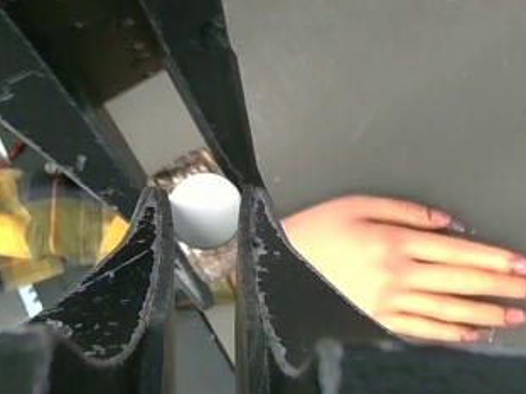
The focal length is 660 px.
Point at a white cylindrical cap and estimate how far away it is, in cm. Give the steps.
Position in the image: (206, 199)
Endpoints: (205, 174), (205, 248)
Span in the image = 248 - 174 = 74 px
True span: about 1.5 cm
Distance from the camera = focal length * true span / span in the image = 660 * 1.5 / 74 = 13.4 cm
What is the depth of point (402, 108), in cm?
47.6
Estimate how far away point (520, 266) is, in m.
0.398
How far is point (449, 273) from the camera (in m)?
0.415
